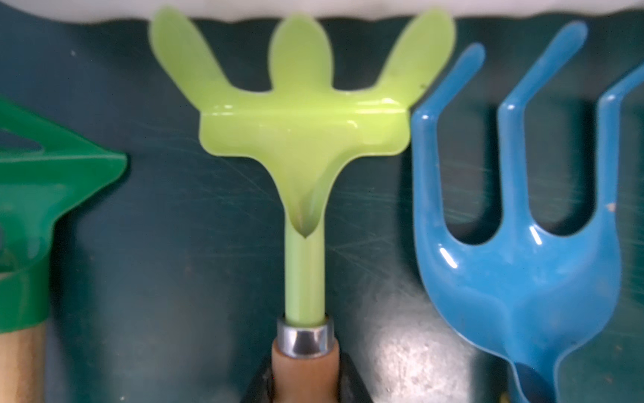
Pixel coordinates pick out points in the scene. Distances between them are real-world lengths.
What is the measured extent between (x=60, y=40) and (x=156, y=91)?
0.04 meters

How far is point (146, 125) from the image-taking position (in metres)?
0.09

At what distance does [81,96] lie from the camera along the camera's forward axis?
88 millimetres

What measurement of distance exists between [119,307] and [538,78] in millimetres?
167

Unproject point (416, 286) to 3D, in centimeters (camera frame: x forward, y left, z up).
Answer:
(9.3, -3.4, -2.9)

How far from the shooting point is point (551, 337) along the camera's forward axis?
8.7 centimetres

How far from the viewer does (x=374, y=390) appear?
95 mm

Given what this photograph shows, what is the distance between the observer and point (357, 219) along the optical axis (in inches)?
3.61

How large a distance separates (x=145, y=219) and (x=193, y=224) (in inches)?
0.73

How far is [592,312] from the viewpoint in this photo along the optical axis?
0.09m

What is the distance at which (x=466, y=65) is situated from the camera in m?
0.08

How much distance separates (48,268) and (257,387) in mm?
88

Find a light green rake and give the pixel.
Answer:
(303, 136)

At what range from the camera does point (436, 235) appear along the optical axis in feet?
0.29

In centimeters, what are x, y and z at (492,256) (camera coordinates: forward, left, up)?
(8.8, -5.7, -1.7)
